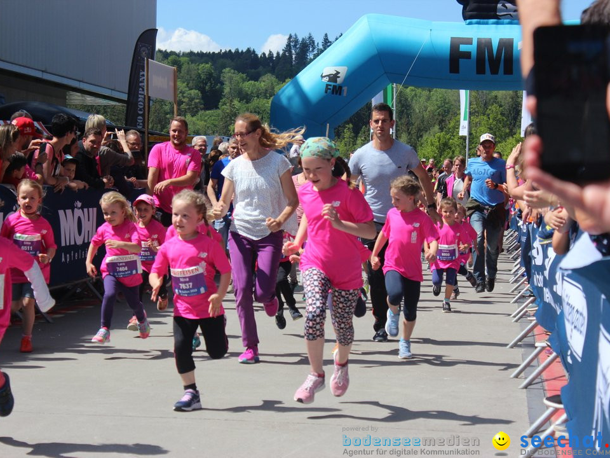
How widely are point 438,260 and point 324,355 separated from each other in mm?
6975

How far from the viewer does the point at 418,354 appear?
1421cm

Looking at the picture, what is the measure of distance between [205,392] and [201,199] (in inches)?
60.1

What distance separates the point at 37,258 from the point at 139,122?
106 feet

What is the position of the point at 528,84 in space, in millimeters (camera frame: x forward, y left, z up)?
(2402, -364, 235)

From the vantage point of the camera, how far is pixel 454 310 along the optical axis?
2023cm

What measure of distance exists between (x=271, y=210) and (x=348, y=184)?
61.8 inches

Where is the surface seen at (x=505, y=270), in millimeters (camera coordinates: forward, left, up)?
(30492, -4131, -858)

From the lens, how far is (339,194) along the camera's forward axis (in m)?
10.7

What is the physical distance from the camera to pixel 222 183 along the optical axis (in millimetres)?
19837

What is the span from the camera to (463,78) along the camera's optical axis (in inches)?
1173

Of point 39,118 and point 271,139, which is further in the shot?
point 39,118

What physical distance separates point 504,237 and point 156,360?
3534cm

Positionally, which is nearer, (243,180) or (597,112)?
(597,112)

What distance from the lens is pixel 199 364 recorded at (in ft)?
43.3

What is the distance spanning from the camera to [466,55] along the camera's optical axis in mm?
29175

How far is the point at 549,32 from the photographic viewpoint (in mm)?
2278

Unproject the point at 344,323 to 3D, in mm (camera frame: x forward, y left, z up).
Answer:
(10349, -273, -660)

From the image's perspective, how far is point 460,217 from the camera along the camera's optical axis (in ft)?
73.6

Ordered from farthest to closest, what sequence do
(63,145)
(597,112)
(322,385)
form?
1. (63,145)
2. (322,385)
3. (597,112)

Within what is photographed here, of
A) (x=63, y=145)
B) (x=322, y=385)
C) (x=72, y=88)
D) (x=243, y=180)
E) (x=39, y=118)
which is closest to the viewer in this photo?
(x=322, y=385)

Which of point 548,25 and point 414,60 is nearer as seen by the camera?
point 548,25

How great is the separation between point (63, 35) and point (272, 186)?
50.3m
